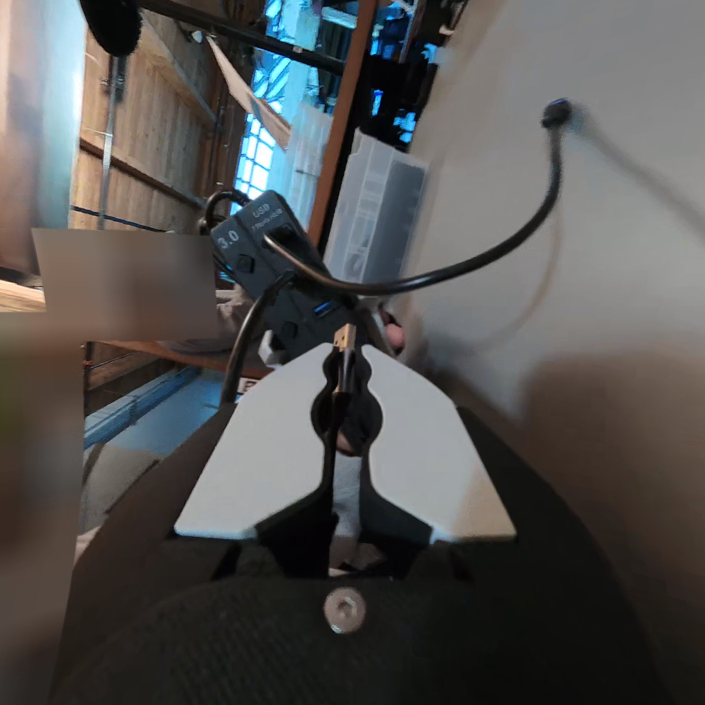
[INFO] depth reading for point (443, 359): 9.6 in
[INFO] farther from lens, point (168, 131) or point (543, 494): Point (168, 131)
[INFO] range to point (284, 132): 48.8 in
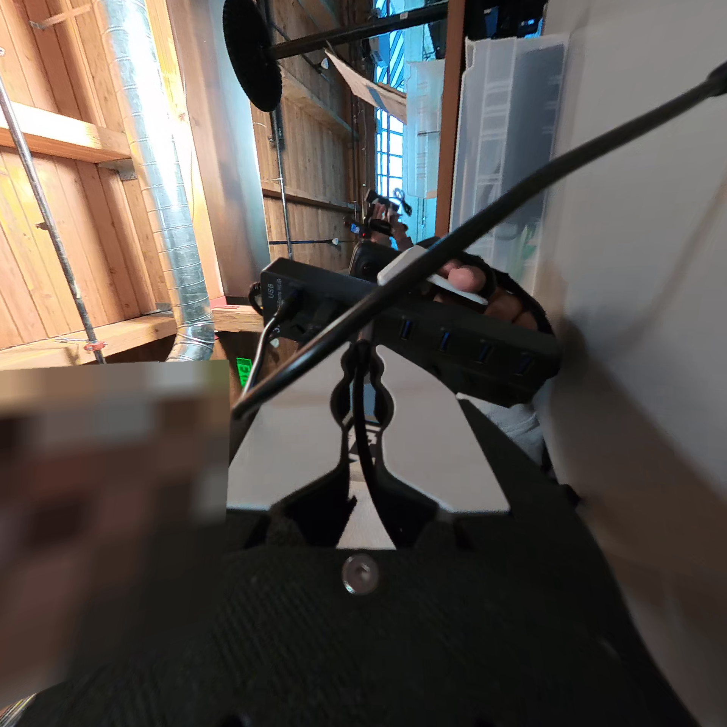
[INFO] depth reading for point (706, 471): 3.5 in
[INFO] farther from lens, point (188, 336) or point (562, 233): Point (188, 336)
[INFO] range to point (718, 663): 3.1 in
